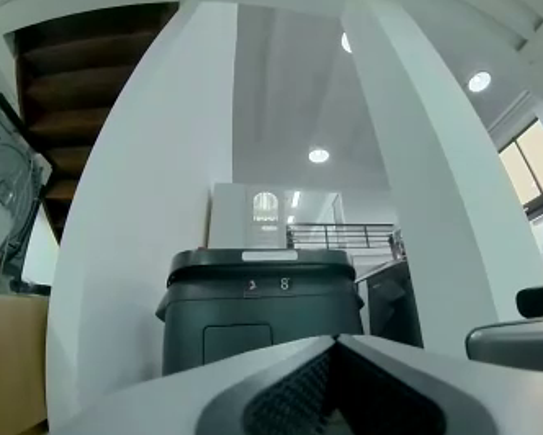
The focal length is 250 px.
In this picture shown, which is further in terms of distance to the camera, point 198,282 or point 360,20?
point 360,20

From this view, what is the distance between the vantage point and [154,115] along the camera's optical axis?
2.705ft

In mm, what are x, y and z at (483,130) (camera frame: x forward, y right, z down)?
(483, 545, -240)

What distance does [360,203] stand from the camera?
6.071 metres

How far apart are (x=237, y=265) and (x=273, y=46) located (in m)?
4.627

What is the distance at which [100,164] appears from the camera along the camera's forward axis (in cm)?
62.3

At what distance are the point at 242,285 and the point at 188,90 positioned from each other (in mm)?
1039

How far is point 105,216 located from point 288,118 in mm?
4996

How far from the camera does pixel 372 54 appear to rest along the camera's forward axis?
762 millimetres

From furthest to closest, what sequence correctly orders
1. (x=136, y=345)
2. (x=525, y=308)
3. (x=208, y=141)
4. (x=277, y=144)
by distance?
(x=277, y=144) → (x=208, y=141) → (x=136, y=345) → (x=525, y=308)

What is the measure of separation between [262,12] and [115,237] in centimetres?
448.0

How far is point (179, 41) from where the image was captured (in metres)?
0.917

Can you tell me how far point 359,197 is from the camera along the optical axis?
6123 millimetres

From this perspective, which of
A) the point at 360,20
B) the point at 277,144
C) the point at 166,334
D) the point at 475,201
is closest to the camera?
the point at 475,201

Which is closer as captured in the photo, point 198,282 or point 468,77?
point 198,282

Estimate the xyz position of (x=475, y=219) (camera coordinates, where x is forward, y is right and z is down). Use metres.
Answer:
(0.359, 0.371, 0.004)

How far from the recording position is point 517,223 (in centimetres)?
36.4

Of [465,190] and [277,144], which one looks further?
[277,144]

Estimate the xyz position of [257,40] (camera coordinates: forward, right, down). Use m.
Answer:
(3.892, -0.362, -3.104)

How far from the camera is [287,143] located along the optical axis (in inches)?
217.91

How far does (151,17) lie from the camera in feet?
4.083

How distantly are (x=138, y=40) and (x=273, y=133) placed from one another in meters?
4.229

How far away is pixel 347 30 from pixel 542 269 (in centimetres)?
127.4
